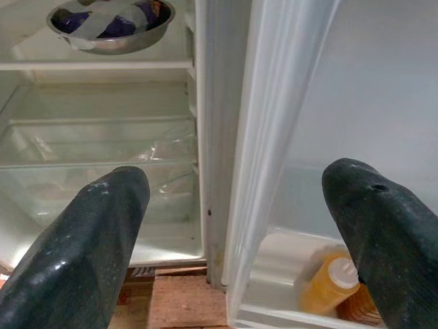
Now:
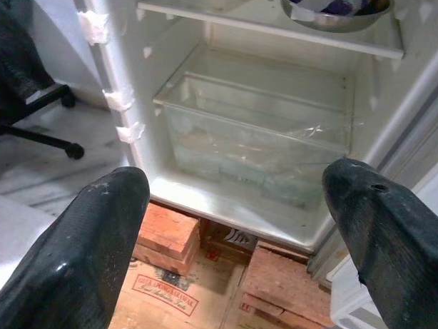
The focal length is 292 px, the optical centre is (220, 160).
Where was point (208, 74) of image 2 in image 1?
[41, 117]
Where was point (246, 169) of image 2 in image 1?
hidden
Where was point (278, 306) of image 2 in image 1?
[194, 326]
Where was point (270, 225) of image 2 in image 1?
[159, 251]
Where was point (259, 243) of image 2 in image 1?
[156, 272]
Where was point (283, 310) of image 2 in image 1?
[201, 328]
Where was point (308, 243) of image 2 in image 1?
[200, 253]
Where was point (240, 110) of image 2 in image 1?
[89, 145]
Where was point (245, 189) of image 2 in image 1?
hidden
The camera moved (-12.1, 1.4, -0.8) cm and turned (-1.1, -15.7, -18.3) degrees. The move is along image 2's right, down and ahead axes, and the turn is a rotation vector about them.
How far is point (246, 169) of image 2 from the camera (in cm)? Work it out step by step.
In image 1: hidden, so can't triangulate
Depth ≈ 64.6 cm
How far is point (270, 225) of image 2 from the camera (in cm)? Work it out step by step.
In image 1: (159, 251)
Lens distortion: small
Without the rotation = (159, 251) rotated by (1.1, 15.7, 18.3) degrees = (215, 232)
Parallax in x = 215 - 270 = -55 px
Pixels from centre = 215 - 220 = -5 px
Depth = (focal length · move right - pixels from centre · move ahead) / parallax = (292 · (-12.1) - (-5) · (-0.8)) / (-55) = (-3533.2 - 4) / (-55) = -3537.2 / (-55) = 64.3 cm
